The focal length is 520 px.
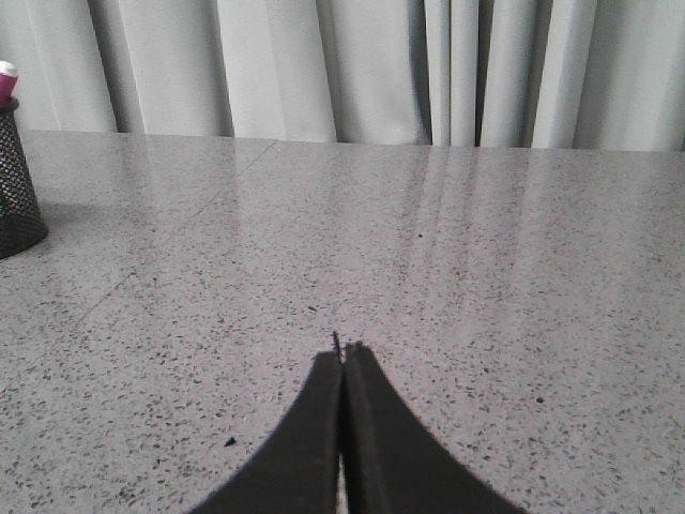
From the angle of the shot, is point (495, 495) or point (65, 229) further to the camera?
point (65, 229)

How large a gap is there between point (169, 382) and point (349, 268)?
13.7cm

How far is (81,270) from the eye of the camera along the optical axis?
339 millimetres

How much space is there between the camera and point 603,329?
0.276 metres

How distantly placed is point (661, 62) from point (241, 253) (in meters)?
0.497

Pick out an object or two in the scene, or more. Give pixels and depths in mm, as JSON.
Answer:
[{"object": "bin", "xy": [16, 182], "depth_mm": 366}]

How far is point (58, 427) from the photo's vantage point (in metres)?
0.218

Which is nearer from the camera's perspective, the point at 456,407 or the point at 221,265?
the point at 456,407

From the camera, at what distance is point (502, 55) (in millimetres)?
585

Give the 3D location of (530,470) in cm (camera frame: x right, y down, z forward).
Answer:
(6.8, 8.3, 19.6)

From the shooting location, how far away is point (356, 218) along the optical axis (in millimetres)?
416

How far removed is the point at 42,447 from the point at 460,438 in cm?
16.5

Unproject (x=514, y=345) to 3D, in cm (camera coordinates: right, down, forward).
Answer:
(8.4, 5.0, 26.4)

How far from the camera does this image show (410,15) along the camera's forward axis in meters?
0.601

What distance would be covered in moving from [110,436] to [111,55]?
1.941 feet

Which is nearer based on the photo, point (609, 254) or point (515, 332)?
point (515, 332)

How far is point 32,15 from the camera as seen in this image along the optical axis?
0.624 m

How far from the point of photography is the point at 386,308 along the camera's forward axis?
0.295 metres
